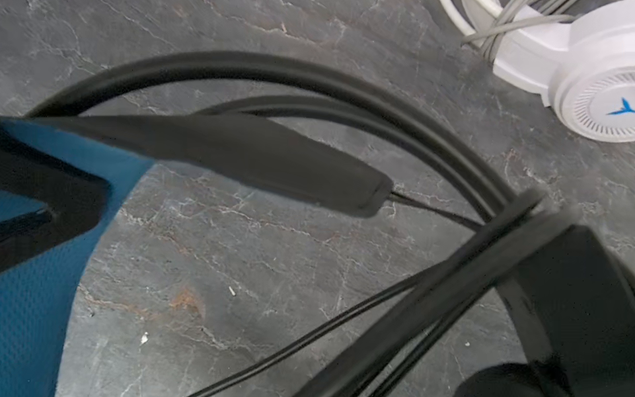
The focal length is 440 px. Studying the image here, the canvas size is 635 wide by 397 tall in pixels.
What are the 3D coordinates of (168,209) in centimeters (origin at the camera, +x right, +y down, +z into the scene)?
(-8.7, 0.8, 27.2)

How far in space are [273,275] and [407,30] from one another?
0.187 m

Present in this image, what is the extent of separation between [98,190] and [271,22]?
8.03 inches

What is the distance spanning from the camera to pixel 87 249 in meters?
0.156

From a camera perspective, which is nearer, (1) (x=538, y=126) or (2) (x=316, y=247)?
(2) (x=316, y=247)

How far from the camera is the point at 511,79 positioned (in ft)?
0.974

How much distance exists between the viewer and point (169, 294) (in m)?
0.259

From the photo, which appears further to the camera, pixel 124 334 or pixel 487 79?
pixel 487 79

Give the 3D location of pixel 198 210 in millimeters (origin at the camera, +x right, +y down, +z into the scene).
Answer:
(-70, 9, 274)

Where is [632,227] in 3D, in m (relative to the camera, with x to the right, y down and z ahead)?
(0.230, 0.020, 0.302)

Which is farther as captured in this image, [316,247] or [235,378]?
[316,247]

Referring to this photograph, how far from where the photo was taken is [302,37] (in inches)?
12.30

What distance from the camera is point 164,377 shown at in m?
0.247

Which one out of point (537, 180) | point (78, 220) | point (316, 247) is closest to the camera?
point (78, 220)

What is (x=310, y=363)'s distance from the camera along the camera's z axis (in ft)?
0.840

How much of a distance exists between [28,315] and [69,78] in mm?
187

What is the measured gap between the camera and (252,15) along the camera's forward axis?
312 millimetres

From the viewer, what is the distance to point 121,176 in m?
0.145

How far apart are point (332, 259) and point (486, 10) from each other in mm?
174

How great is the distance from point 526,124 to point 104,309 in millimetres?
296

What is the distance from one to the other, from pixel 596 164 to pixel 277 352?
25.9cm

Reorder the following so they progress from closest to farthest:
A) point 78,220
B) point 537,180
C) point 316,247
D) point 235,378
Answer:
point 78,220
point 235,378
point 316,247
point 537,180

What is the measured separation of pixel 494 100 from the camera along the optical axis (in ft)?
1.038
